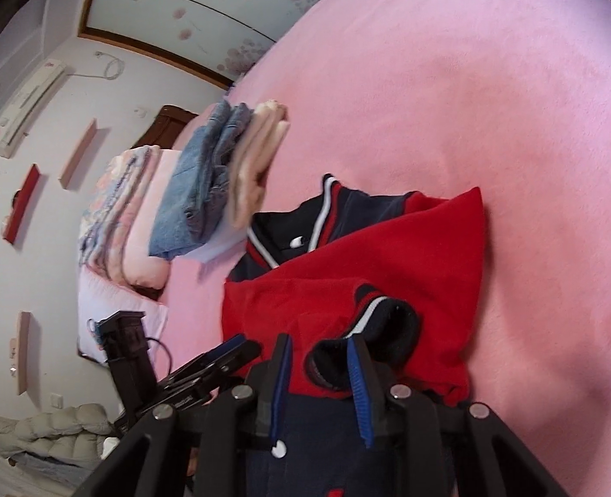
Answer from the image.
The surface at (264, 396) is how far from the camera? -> 7.2 cm.
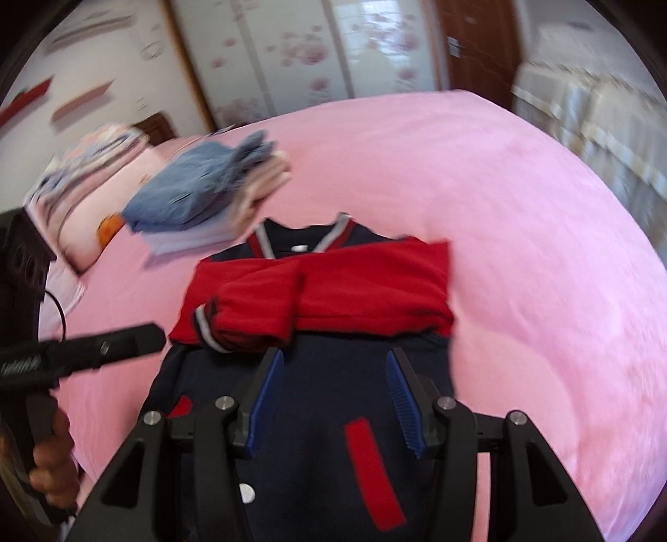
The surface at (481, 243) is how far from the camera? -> 25.9 cm.
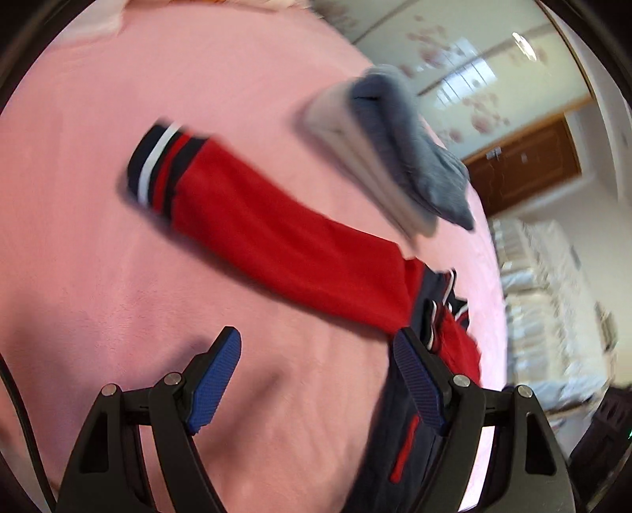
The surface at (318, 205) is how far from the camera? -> 24.8 cm.
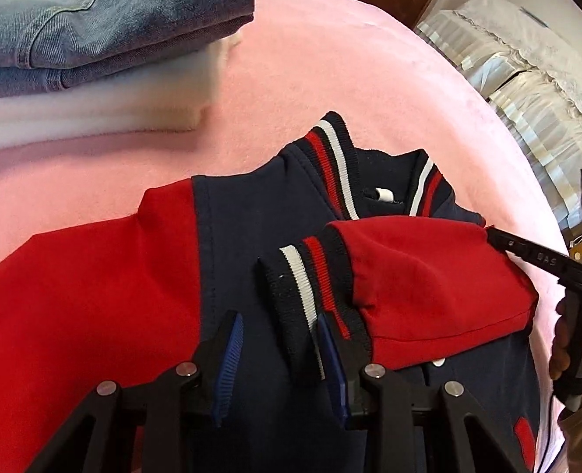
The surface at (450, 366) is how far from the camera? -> 13.2 cm.
